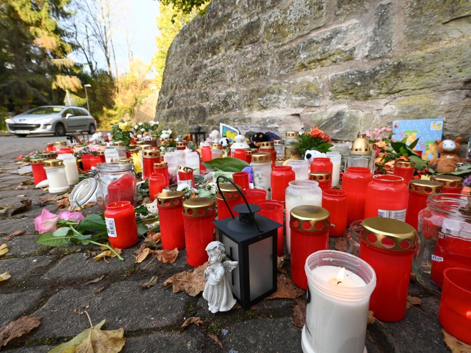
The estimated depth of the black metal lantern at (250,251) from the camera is 38.8 centimetres.
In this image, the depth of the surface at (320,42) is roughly 110.0 centimetres.
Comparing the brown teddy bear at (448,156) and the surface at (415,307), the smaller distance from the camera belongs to the surface at (415,307).
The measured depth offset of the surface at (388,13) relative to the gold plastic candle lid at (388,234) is 56.0 centimetres.
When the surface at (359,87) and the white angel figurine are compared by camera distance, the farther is the surface at (359,87).
